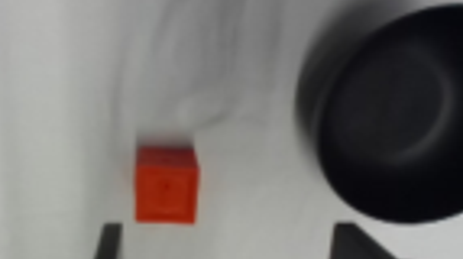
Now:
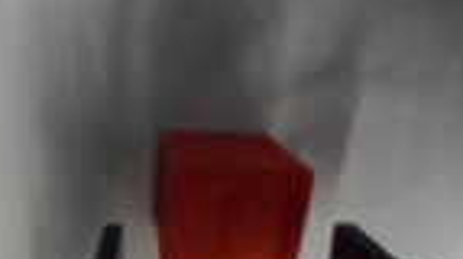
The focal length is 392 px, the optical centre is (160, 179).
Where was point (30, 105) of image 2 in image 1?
[77, 134]
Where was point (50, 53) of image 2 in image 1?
[86, 111]
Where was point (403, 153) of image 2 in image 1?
[264, 158]
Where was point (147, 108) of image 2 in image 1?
[132, 136]
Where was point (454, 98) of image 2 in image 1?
[287, 130]
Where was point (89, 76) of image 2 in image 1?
[104, 121]
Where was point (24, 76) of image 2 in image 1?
[74, 121]
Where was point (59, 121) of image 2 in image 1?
[91, 142]
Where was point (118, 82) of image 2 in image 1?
[118, 124]
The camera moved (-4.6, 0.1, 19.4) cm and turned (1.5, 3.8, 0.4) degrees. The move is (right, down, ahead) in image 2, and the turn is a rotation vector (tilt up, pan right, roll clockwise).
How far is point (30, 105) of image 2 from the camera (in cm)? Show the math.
In image 1: (77, 134)
Lens distortion: small
Corrected for the turn = (77, 134) rotated by (-1.5, -3.8, -0.4) degrees = (49, 144)
Shift in y = 144 - 105 = 39 px
Pixels from centre = 144 - 179 = -35 px
Depth = (focal length × move down - pixels from centre × move ahead) / shift = (392 × 0.1 - (-35) × 19.4) / 39 = (39.2 - (-679)) / 39 = 718.2 / 39 = 18.4 cm
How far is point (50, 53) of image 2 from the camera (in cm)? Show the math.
In image 1: (86, 111)
Lens distortion: small
Corrected for the turn = (86, 111) rotated by (-1.5, -3.8, -0.4) degrees = (59, 121)
Shift in y = 121 - 53 = 68 px
Pixels from centre = 121 - 179 = -58 px
Depth = (focal length × move down - pixels from centre × move ahead) / shift = (392 × 0.1 - (-58) × 19.4) / 68 = (39.2 - (-1125.2)) / 68 = 1164.4 / 68 = 17.1 cm
